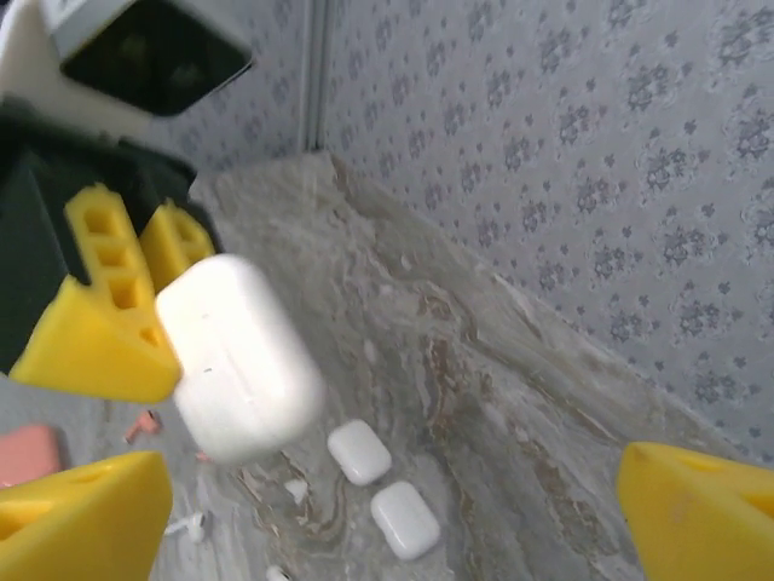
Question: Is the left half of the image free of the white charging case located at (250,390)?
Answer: no

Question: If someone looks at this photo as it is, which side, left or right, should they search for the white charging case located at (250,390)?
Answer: left

